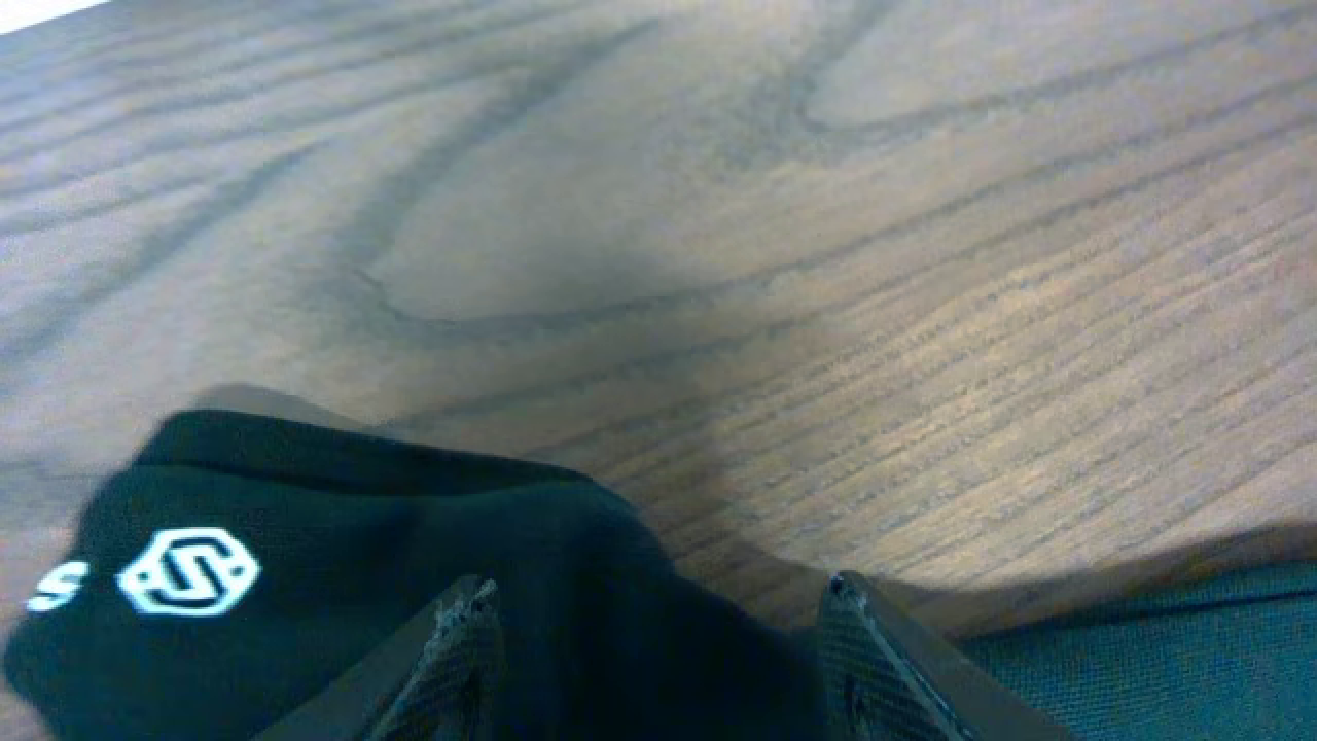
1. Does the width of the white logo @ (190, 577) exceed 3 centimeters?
No.
